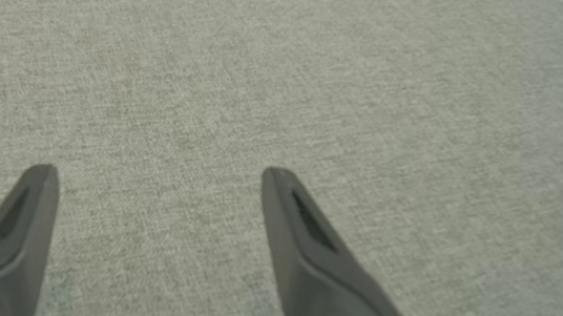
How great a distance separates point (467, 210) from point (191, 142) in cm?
8.5

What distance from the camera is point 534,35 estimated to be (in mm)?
271

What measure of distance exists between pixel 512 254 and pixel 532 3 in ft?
0.602

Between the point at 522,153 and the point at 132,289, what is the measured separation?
0.145m

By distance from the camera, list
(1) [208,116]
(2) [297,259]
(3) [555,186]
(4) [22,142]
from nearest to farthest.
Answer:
1. (2) [297,259]
2. (4) [22,142]
3. (1) [208,116]
4. (3) [555,186]

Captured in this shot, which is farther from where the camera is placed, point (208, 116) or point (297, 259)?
point (208, 116)

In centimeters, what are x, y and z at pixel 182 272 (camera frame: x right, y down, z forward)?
(-2.4, 2.8, 12.6)

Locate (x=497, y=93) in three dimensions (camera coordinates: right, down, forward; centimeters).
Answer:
(8.1, -2.5, 22.2)

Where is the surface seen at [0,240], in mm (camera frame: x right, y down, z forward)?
(-44, 14, 74)

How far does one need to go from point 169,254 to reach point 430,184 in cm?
8.8

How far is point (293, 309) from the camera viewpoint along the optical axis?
0.088 metres

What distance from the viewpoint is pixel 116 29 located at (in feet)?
0.604

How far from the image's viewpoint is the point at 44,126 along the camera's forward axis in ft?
0.464

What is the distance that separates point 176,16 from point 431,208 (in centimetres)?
11.5

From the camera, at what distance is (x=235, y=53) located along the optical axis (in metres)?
0.193

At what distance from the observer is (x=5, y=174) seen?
0.414ft

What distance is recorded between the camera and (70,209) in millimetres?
126

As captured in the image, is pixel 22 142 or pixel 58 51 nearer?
pixel 22 142

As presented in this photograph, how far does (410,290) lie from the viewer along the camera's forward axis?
0.478 ft

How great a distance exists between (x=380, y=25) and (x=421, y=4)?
38 mm

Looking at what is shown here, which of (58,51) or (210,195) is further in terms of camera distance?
(58,51)

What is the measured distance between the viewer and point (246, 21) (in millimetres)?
210

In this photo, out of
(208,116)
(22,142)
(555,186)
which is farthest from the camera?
(555,186)
